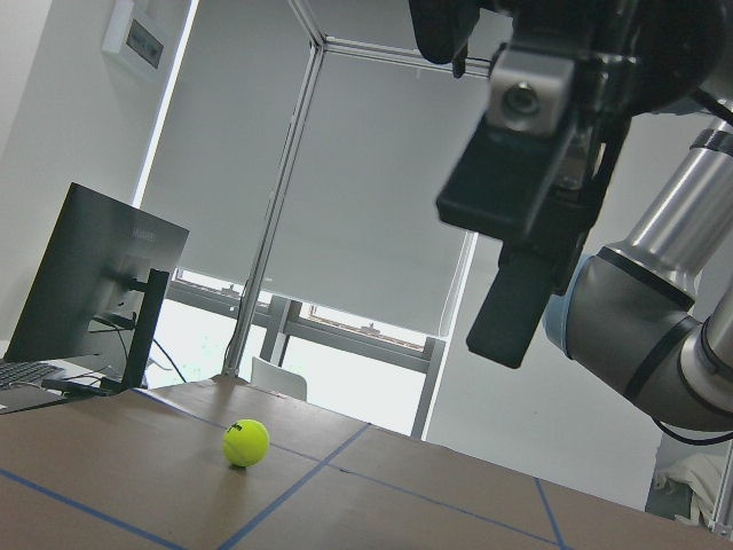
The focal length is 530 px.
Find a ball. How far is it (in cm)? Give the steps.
Position in the image: (245, 446)
Edge pixels: (245, 419), (245, 465)
Size in pixels = 465 - 419 = 46 px
Physical size: about 6.4 cm
Depth = focal length * physical size / size in pixels = 530 * 6.4 / 46 = 73.7 cm
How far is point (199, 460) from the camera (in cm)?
76.9
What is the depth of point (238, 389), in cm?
125.9
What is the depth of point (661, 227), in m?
0.528
